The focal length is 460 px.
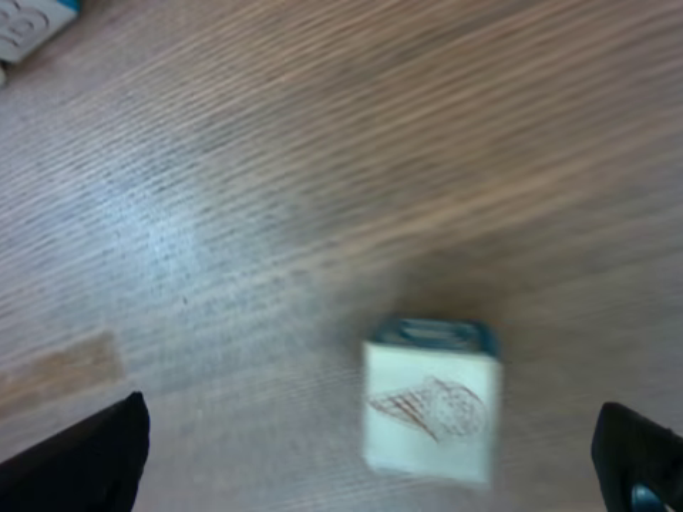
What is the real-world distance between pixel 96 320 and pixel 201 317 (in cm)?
4.1

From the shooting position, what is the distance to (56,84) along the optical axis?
0.156 meters

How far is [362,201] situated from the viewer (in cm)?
13.1

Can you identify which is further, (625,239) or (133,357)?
(133,357)

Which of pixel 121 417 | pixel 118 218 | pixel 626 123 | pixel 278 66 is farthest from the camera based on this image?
pixel 118 218

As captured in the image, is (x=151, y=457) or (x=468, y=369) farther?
(x=151, y=457)

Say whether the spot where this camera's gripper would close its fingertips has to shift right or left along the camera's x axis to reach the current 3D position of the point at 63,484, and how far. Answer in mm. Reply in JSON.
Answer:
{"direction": "left", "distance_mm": 48}

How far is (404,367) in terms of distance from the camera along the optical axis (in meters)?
0.104

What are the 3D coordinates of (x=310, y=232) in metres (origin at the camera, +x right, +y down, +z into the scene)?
(-0.009, -0.007, 0.137)

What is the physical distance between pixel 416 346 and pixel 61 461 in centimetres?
6.9

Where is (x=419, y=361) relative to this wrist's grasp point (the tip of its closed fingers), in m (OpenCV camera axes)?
(0.011, -0.011, 0.008)

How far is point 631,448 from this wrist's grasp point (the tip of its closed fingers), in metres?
0.048

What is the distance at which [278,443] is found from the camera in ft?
0.486

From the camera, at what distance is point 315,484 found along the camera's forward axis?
0.146 m

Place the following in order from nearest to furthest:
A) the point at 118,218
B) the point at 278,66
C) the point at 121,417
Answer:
the point at 121,417
the point at 278,66
the point at 118,218

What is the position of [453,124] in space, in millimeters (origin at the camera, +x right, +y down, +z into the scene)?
(30, -35, 122)

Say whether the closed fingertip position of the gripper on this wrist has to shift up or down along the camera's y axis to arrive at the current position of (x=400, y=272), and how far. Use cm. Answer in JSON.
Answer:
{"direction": "up", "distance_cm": 3.0}

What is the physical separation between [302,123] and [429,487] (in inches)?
4.47

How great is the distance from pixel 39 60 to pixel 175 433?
13.1 centimetres

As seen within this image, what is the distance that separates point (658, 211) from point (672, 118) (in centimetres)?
2.3

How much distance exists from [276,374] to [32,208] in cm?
10.3

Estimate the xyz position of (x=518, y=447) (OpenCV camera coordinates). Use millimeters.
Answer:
(50, 54, 127)

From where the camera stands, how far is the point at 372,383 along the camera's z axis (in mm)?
107

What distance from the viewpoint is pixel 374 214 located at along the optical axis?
0.131 metres

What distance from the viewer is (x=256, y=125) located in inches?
5.43

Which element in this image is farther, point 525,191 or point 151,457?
point 151,457

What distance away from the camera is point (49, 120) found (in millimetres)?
158
